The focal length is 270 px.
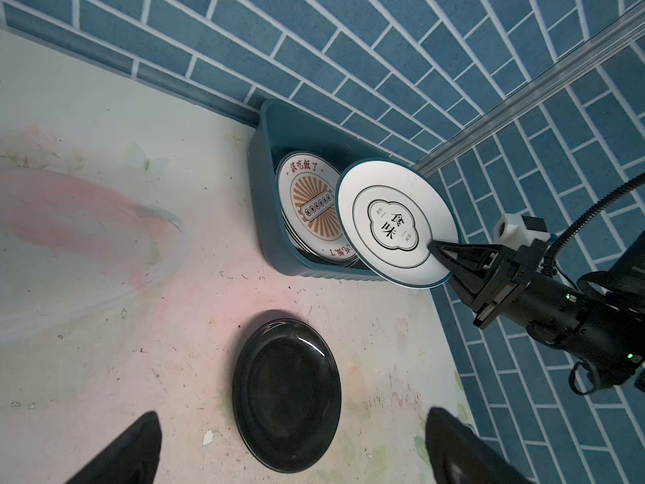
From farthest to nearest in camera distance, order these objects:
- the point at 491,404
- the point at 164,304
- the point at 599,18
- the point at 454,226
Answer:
the point at 491,404
the point at 599,18
the point at 454,226
the point at 164,304

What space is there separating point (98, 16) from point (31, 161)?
0.587 feet

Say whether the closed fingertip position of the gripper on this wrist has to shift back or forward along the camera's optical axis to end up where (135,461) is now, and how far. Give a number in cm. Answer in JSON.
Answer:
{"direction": "back", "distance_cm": 2.3}

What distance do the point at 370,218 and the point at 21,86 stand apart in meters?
0.391

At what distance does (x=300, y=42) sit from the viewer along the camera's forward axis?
0.393 metres

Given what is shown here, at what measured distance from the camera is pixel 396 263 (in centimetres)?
34.3

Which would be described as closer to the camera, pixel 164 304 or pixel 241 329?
pixel 164 304

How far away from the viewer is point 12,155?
0.221 meters

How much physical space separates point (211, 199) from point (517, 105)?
64.0cm

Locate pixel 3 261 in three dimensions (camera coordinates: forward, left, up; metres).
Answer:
(0.189, 0.256, -0.013)

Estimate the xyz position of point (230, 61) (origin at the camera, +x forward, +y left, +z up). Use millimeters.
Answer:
(384, 131, 233)

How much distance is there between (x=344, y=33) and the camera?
0.401m

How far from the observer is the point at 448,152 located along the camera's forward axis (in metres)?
0.718

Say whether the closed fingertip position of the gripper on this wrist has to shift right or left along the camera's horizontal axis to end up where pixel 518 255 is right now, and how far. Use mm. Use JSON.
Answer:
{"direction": "right", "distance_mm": 207}

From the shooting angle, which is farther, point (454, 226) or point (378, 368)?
point (378, 368)

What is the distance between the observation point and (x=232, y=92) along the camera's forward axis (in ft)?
1.395

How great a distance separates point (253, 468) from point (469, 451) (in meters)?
0.267

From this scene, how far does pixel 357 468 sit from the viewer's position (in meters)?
0.340

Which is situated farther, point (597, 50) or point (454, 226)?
point (597, 50)

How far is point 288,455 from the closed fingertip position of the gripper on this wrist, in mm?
239

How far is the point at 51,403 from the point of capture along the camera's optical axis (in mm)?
174

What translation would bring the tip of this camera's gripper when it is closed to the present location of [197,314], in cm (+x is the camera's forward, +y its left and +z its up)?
(18.7, 12.5, -1.6)

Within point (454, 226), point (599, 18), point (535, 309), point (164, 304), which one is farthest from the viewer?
point (599, 18)

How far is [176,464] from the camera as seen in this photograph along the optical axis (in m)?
0.210

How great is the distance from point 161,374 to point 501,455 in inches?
28.09

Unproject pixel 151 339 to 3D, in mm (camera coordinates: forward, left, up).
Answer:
(237, 164, -87)

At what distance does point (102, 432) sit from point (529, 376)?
2.343 feet
